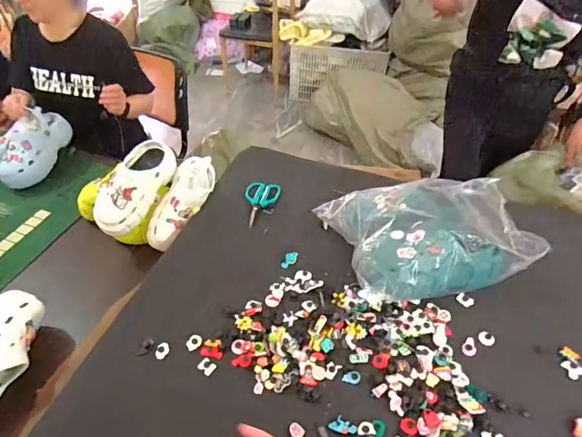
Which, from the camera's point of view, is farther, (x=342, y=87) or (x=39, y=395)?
(x=342, y=87)

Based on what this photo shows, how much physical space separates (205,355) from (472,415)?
43.2cm

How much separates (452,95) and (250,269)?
919 mm

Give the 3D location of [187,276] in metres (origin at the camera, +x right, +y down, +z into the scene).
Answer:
(-0.205, 0.114, 0.786)

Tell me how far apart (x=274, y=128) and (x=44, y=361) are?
2.054 metres

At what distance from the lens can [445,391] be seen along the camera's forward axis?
66.1 cm

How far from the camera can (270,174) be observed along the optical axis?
1.023m

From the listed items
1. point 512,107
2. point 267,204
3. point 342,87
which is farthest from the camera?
point 342,87

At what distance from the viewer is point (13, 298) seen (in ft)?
2.426

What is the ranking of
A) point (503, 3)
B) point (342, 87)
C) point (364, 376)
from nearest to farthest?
point (364, 376)
point (503, 3)
point (342, 87)

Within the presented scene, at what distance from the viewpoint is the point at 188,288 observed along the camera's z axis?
30.24 inches

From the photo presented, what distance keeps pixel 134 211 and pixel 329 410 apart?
1.983 feet

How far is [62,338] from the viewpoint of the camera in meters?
0.785

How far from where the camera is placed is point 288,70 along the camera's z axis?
8.985 ft

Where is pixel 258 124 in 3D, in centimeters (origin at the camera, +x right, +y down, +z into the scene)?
(-21.3, -60.2, 257.7)

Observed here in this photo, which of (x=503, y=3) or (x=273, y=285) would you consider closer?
(x=273, y=285)

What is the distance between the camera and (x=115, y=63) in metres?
1.291

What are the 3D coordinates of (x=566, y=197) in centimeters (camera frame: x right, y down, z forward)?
(71.1, -5.5, 108.7)

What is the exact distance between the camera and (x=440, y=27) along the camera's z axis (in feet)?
7.024

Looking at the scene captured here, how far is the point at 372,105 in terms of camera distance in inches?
91.33

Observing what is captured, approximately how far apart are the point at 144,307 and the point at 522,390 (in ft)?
2.145

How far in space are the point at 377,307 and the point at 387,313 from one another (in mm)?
21

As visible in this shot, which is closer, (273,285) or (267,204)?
(273,285)
